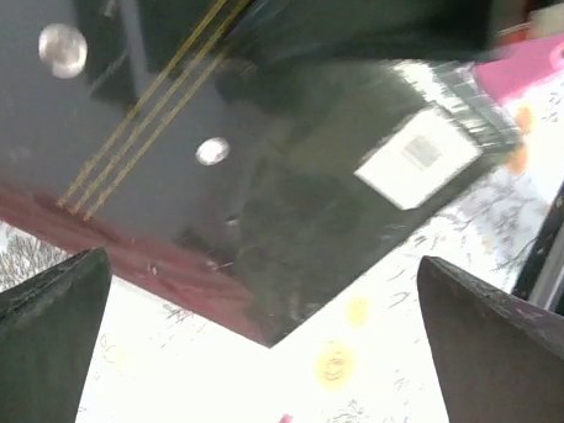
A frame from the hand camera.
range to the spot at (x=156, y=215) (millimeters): 221
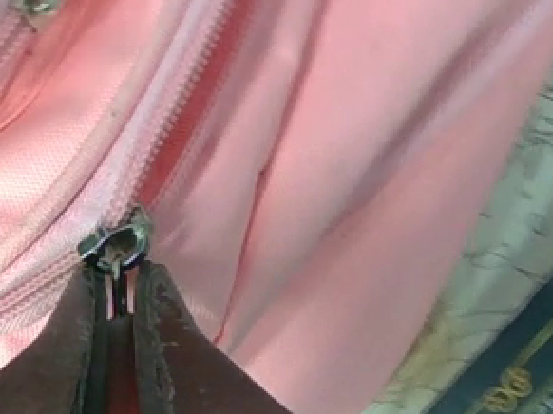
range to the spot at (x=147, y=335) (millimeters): 104
